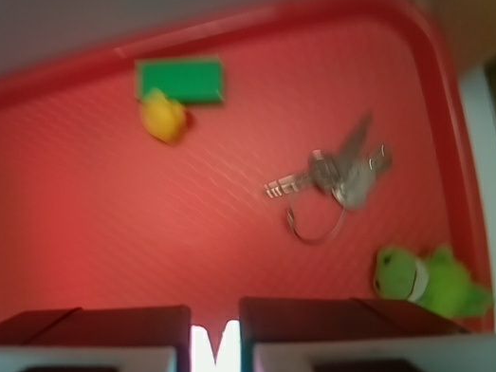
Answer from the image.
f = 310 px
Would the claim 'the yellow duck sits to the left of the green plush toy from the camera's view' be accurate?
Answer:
Yes.
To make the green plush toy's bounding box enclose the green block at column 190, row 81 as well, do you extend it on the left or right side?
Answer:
Left.
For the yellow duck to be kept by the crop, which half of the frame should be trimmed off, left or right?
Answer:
Right.
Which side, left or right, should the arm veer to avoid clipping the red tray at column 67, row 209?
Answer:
Right.
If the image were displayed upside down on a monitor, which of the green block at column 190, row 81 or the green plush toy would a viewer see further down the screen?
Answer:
The green block.
